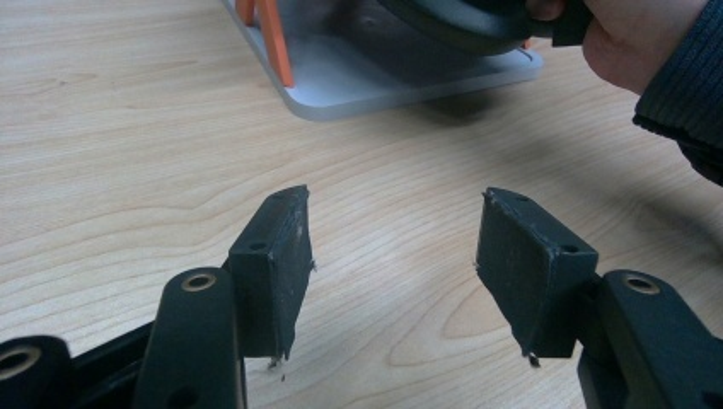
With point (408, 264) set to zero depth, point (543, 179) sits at 2 inches.
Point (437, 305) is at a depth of 7 inches.
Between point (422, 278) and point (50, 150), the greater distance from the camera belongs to point (50, 150).
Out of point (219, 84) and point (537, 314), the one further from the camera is point (219, 84).
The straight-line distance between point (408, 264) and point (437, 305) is 1 inch.
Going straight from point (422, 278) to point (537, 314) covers 4 inches.
